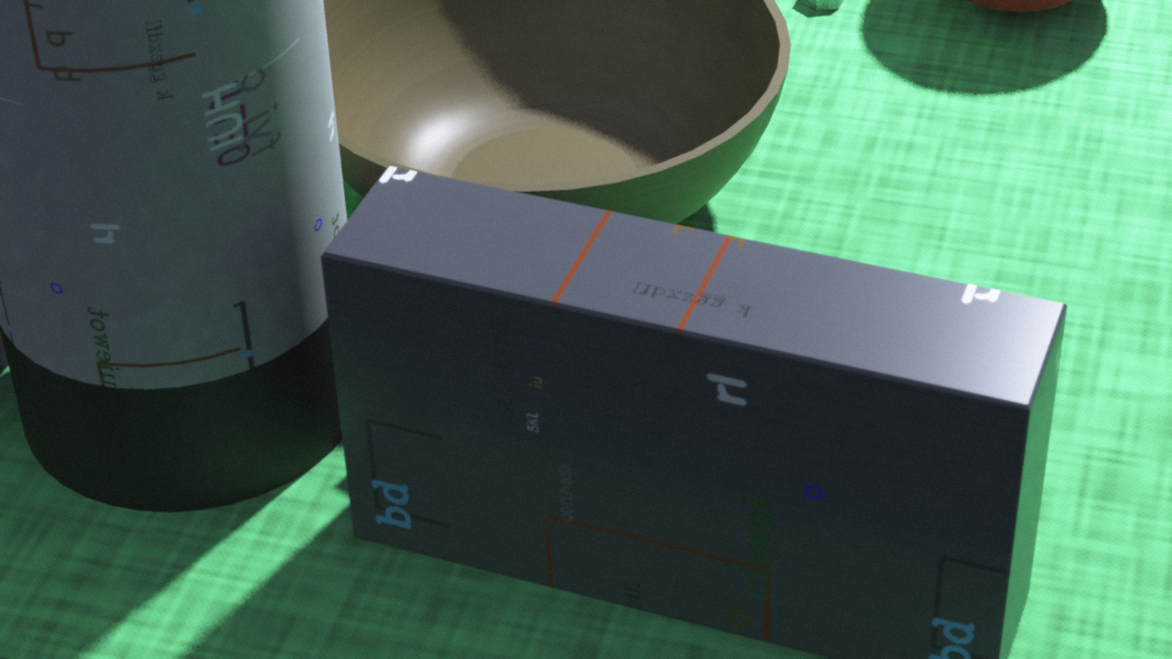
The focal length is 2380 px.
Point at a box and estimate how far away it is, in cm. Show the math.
Position in the image: (691, 420)
Opposite edges: (332, 355), (1041, 500)
Apparent span = sqrt((1041 - 332)^2 + (500 - 355)^2) = 724 px
Actual span: about 16.1 cm
Depth = focal length * actual span / apparent span = 2380 * 16.1 / 724 = 52.9 cm
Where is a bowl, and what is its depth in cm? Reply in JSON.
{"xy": [558, 94], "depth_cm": 70.8}
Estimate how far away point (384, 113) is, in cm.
68.7
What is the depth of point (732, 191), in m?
0.681
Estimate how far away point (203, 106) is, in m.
0.514
